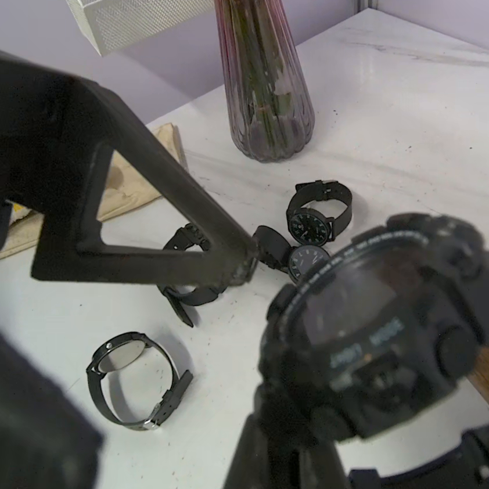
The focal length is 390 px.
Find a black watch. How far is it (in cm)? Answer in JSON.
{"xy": [313, 229], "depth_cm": 36.2}
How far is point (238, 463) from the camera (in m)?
0.076
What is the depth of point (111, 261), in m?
0.133
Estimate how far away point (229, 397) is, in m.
0.298
